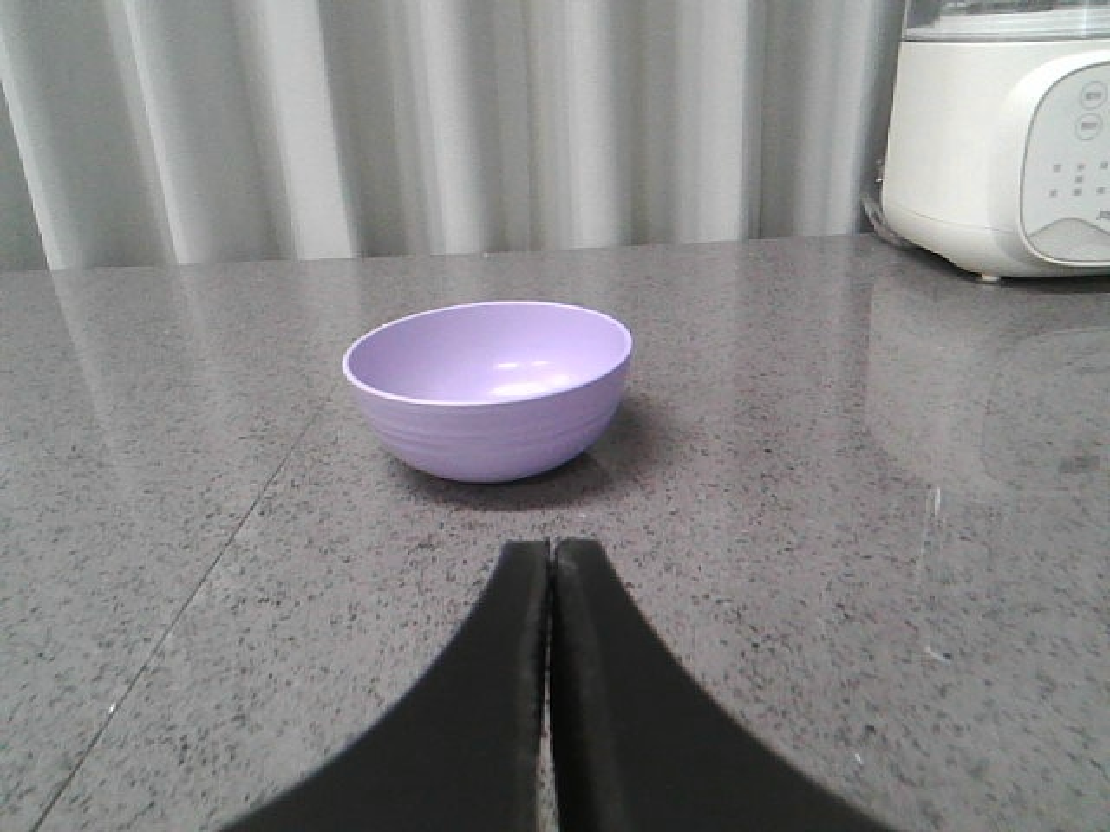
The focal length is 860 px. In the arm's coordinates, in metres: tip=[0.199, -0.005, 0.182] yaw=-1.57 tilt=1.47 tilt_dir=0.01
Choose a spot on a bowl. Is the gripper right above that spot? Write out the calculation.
Bowl: pixel (495, 415)
Going straight down, the gripper lands: below the picture
Offset right in the picture: about -0.026 m
Offset up in the picture: about 0.202 m
Picture right, in the arm's axes = (cos(yaw), sin(yaw)) = (cos(-1.57), sin(-1.57)) = (0.001, -1.000)
Picture up, in the arm's axes = (-sin(yaw), cos(yaw)) = (1.000, 0.001)
Move = offset right * picture right + offset up * picture up = -0.026 * (0.001, -1.000) + 0.202 * (1.000, 0.001) = (0.202, 0.026) m
Goal = tip + move = (0.199, -0.005) + (0.202, 0.026) = (0.401, 0.021) m
Distance to move = sqrt(0.202^2 + 0.026^2) = 0.204 m
Lined up (within 0.02 m)? 0.204 >= 0.02, so no
